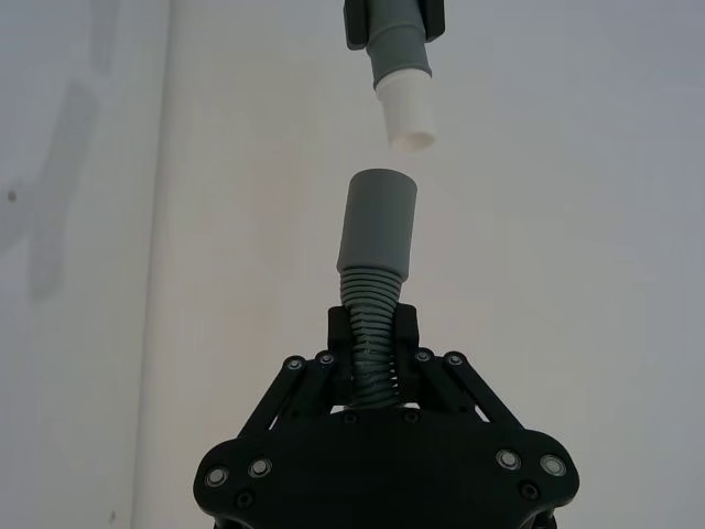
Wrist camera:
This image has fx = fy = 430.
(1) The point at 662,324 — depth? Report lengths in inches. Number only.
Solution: 17
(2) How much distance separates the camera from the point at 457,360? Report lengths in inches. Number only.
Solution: 6
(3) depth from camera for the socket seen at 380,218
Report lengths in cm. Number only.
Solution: 16
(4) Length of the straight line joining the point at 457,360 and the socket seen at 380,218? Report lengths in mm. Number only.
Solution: 58
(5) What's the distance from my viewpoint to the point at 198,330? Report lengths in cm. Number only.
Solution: 45
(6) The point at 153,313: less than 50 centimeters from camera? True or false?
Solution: True.
